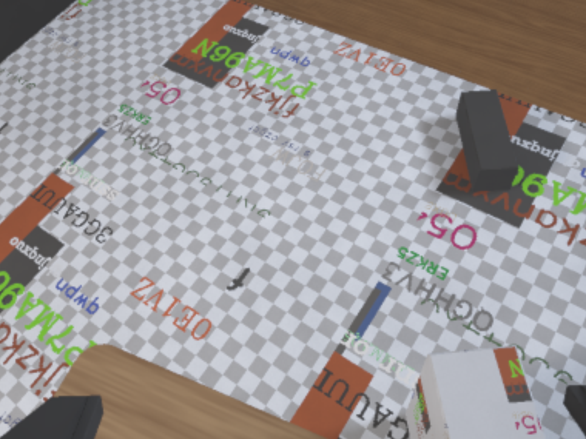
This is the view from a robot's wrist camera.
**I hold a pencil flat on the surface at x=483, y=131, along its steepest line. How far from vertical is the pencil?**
90°

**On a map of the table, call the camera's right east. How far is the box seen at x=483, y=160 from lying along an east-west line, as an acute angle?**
90°

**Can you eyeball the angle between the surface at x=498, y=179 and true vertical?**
0°

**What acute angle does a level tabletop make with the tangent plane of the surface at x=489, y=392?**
0°

